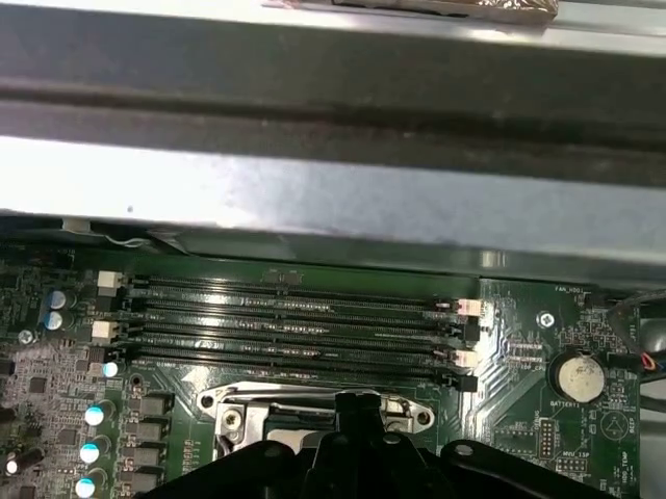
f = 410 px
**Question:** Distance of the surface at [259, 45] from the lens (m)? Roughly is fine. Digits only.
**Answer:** 0.04

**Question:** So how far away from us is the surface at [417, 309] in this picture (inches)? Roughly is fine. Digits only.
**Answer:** 7

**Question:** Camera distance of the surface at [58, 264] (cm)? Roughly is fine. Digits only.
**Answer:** 18

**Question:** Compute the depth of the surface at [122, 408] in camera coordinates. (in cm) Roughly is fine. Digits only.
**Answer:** 18

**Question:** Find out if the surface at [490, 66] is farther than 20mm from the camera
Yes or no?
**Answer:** yes

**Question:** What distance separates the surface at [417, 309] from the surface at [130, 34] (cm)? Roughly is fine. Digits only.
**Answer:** 16

